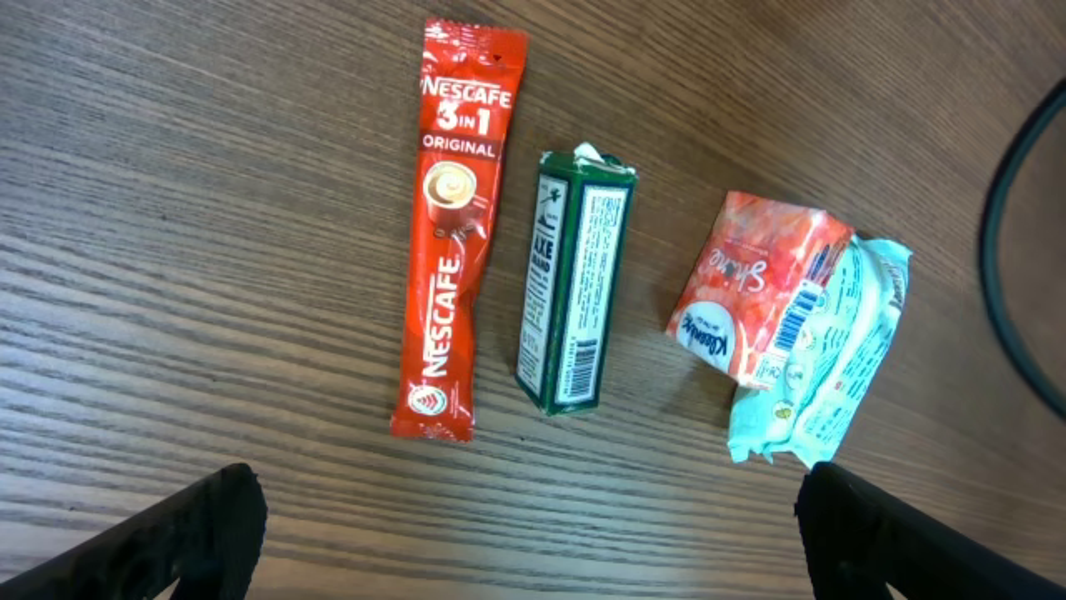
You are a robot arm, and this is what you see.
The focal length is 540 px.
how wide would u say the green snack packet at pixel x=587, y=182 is approx. 3.3 cm
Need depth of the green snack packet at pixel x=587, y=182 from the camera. approx. 18.0 cm
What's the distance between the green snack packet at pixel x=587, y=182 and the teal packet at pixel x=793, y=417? approx. 16.7 cm
